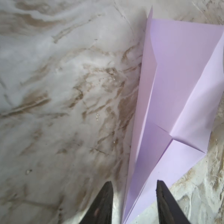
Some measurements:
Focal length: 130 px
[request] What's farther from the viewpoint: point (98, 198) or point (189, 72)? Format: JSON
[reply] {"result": "point (189, 72)"}
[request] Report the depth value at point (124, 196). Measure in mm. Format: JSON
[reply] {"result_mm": 120}
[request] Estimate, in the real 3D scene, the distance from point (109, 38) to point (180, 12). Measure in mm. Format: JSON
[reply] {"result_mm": 115}
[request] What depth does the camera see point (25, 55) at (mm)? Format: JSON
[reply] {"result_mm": 116}
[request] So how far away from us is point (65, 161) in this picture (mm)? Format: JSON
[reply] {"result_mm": 113}
